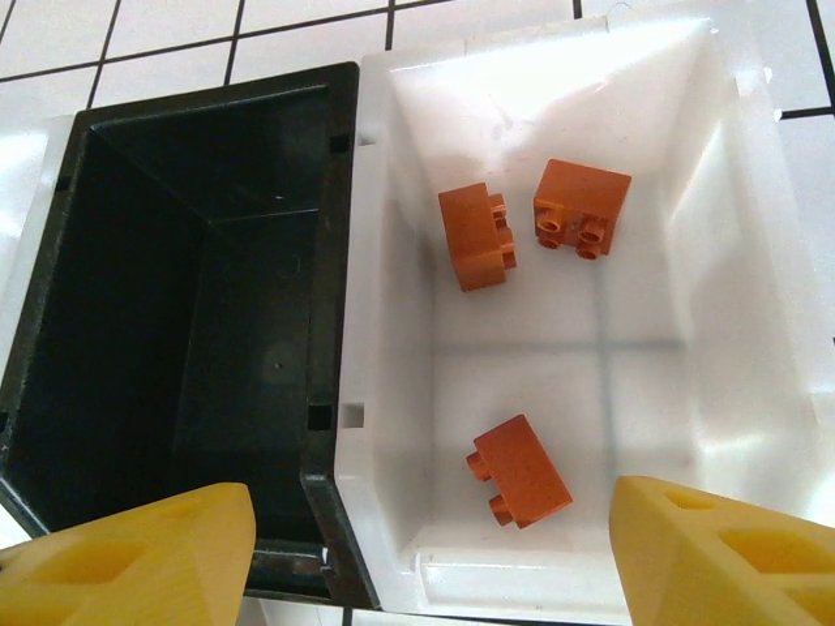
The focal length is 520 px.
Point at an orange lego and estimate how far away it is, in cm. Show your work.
Position in the image: (512, 457)
Opposite edges: (492, 430), (540, 519)
Apparent size = √((540 - 492)² + (519 - 430)²) = 101 px
Physical size ≈ 3.1 cm
Depth = focal length × physical size / apparent size = 520 × 3.1 / 101 = 16.0 cm
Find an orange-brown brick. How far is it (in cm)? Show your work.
Position in the image: (578, 201)
Opposite edges: (535, 196), (616, 219)
Apparent size = √((616 - 535)² + (219 - 196)²) = 84 px
Physical size ≈ 3.1 cm
Depth = focal length × physical size / apparent size = 520 × 3.1 / 84 = 19.2 cm
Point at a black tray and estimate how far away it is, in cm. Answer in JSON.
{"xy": [175, 357], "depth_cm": 23.0}
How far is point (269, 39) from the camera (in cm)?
30.5
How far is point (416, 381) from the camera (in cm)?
18.6
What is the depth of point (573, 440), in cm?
19.5
